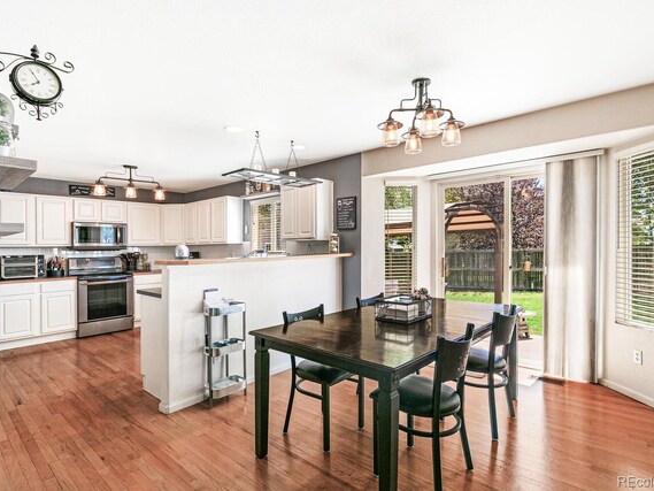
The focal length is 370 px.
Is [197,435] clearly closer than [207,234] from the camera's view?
Yes

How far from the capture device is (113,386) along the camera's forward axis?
355 cm

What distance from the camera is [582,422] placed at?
2.80 metres

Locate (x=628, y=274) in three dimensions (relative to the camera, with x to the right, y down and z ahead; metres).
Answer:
(2.71, 0.26, 3.33)

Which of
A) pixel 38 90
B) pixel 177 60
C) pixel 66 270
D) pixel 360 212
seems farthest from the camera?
pixel 66 270

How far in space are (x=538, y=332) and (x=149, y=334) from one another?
168 inches

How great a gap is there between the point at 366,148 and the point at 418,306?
7.73 ft

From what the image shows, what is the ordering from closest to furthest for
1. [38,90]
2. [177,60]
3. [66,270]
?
[38,90] < [177,60] < [66,270]

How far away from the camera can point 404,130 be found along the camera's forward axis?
3.78 meters

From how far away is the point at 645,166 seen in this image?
10.4 feet

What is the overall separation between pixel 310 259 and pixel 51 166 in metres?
3.89

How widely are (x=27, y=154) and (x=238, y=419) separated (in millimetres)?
4109

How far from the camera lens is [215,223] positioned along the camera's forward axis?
647cm

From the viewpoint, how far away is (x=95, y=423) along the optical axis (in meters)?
2.83

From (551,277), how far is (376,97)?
2.56 m

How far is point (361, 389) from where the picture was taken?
2.70 meters

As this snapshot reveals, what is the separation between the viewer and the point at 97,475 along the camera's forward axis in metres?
2.20

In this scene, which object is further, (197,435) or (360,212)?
(360,212)

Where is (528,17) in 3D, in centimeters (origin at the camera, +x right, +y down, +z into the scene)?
(106, -120, 194)

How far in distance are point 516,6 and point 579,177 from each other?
235cm

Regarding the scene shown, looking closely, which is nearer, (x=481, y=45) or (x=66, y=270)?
(x=481, y=45)

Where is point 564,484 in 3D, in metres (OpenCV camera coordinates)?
(1.35, 1.36, 2.09)

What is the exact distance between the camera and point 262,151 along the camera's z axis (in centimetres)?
451
